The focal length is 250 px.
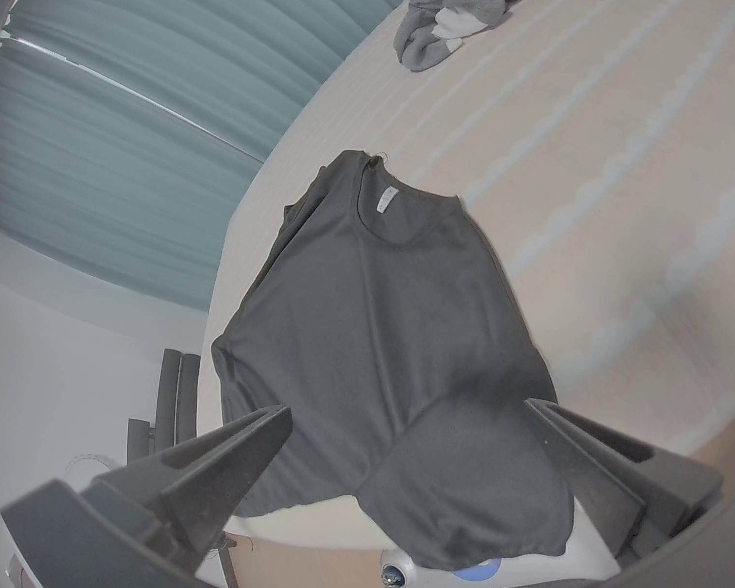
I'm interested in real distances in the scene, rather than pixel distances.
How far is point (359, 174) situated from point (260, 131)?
1.40 metres

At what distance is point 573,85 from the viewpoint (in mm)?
133

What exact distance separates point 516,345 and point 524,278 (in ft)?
0.15

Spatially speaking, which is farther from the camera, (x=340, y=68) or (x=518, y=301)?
(x=340, y=68)

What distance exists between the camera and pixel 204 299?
2.29 meters

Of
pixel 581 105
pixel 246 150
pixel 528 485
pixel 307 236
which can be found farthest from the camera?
pixel 246 150

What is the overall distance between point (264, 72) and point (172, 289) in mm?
1945

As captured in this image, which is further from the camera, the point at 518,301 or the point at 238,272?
the point at 238,272

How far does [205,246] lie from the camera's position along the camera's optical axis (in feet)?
6.07

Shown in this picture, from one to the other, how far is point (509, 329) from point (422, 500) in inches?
5.14

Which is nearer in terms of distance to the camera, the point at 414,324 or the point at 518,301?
the point at 518,301

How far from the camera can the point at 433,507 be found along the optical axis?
0.14m

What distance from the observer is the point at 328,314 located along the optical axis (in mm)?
292

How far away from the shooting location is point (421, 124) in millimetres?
273

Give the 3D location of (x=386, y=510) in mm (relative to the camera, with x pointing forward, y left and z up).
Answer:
(163, -10, -168)

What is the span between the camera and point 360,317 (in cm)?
25.1

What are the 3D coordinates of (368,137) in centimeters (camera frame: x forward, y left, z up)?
(36.7, 0.3, 25.0)

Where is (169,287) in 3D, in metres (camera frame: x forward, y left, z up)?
(2.031, 1.822, 0.039)

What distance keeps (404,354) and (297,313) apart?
19.3 cm

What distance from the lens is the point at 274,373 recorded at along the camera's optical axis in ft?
1.16

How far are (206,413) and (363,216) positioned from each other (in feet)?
2.38

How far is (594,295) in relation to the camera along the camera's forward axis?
0.11 m

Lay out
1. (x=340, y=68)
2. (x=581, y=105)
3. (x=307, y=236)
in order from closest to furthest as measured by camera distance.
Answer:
(x=581, y=105) → (x=307, y=236) → (x=340, y=68)
